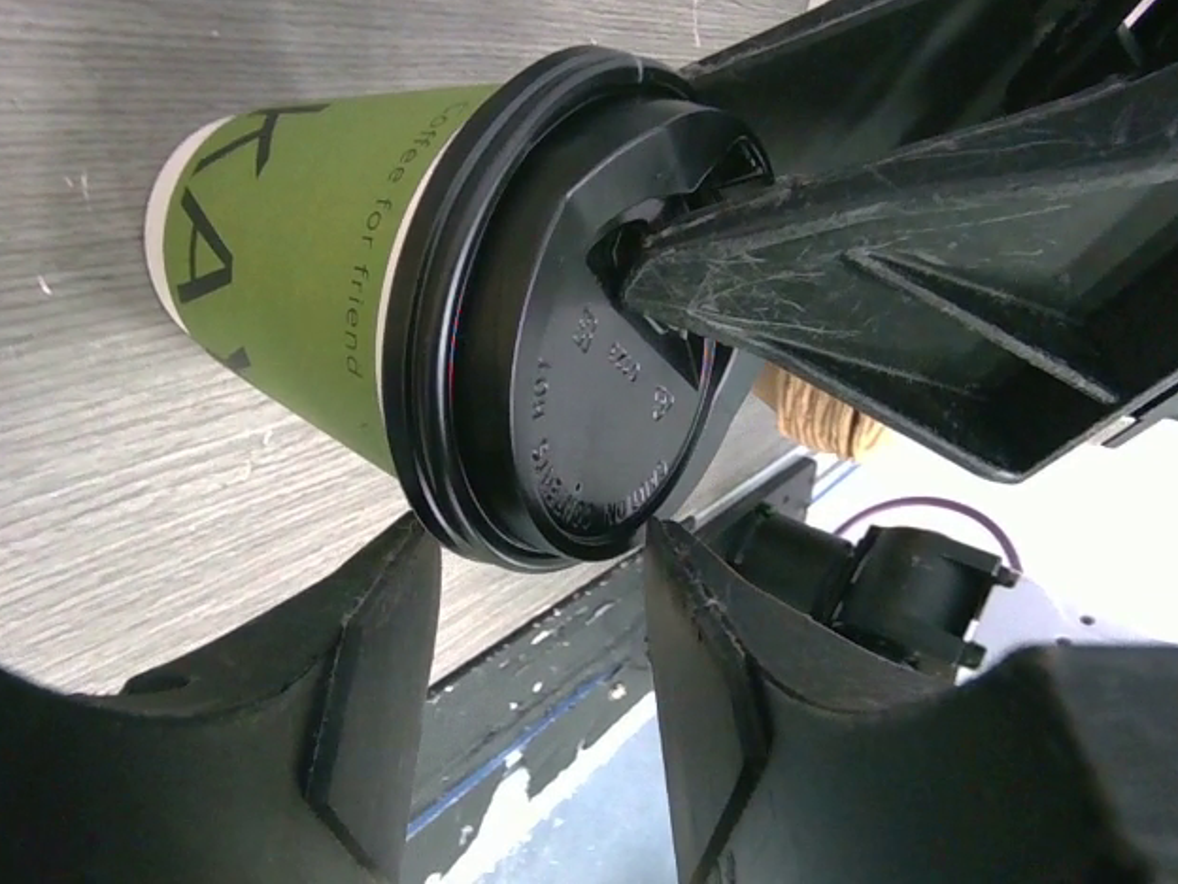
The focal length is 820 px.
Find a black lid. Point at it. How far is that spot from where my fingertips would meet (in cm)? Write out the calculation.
Where the fingertips would meet: at (539, 534), depth ≈ 14.9 cm
Black lid: at (550, 397), depth ≈ 12.1 cm
Forward = object depth - fingertip depth = 12.1 - 14.9 = -2.8 cm
Right of the fingertips ≈ 0.2 cm
Down from the fingertips ≈ -2.3 cm
Distance = sqrt(forward^2 + right^2 + down^2) = sqrt((-2.8)^2 + 0.2^2 + (-2.3)^2) = 3.6 cm
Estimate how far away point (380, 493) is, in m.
0.267
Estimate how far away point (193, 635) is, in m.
0.227
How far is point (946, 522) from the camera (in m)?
0.717
